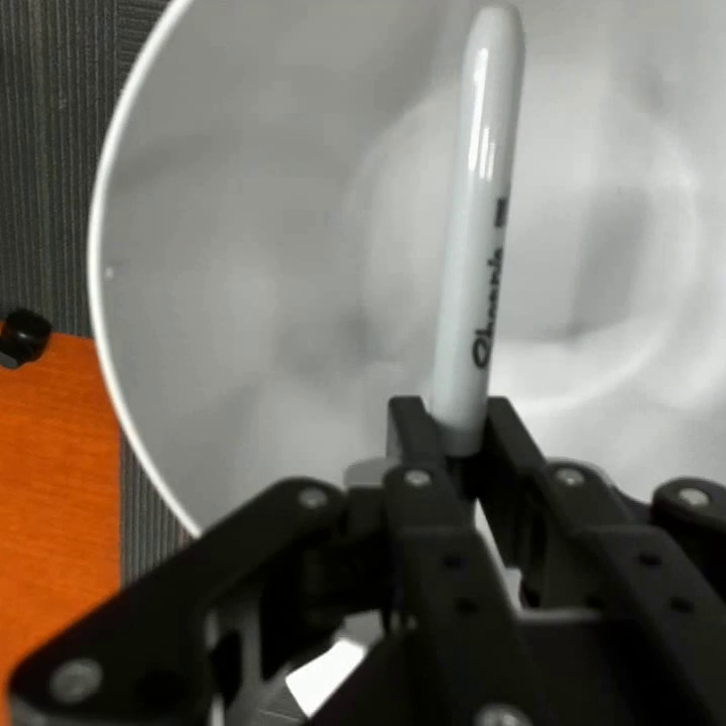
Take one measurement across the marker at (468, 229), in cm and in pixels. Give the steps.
Real size: about 1.1 cm
Opposite edges: (447, 227), (505, 234)
Apparent size = sqrt((505 - 447)^2 + (234 - 227)^2) = 58 px
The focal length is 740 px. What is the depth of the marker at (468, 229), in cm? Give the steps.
Depth = focal length * real size / apparent size = 740 * 1.1 / 58 = 14.0 cm
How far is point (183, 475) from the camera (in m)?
0.167
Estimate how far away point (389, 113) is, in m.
0.177
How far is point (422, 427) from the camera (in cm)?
15.0
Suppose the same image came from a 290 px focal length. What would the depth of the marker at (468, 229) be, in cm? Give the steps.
Depth = focal length * real size / apparent size = 290 * 1.1 / 58 = 5.5 cm
